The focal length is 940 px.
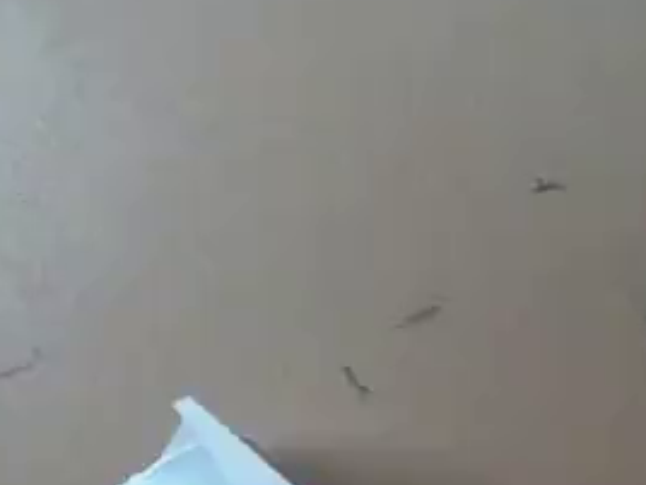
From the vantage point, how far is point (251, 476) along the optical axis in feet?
0.49

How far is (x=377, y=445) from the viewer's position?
184 millimetres

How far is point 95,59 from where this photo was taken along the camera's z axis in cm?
22.0

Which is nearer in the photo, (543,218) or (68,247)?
(543,218)

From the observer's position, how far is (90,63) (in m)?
0.22

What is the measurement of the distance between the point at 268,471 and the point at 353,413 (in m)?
0.03

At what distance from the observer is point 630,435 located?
175 mm

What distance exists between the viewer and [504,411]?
0.593 ft

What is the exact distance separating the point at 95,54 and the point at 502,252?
0.345 ft

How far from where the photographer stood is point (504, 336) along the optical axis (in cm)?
18.4

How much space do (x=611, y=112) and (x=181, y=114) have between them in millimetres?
92

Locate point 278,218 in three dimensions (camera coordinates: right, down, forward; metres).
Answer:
(-0.010, -0.005, 0.200)

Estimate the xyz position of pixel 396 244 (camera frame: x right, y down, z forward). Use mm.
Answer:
(15, 1, 194)

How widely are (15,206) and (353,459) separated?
0.321 ft

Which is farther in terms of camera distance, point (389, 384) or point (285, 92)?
point (285, 92)

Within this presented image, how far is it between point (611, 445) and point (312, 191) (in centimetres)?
7.9

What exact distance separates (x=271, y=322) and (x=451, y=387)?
0.131ft

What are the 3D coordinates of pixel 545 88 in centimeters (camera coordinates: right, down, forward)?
(4.6, -3.1, 19.5)

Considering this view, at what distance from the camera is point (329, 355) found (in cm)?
19.1

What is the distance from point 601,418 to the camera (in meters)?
0.18
